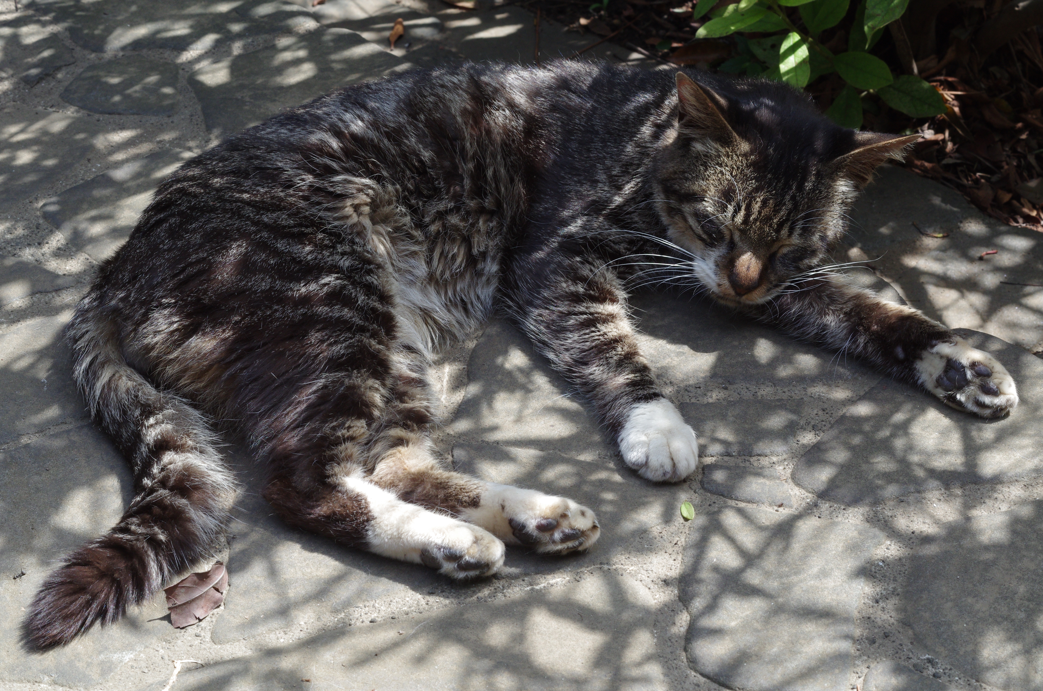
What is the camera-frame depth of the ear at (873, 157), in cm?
119.2
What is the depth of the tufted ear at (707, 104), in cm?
117.8
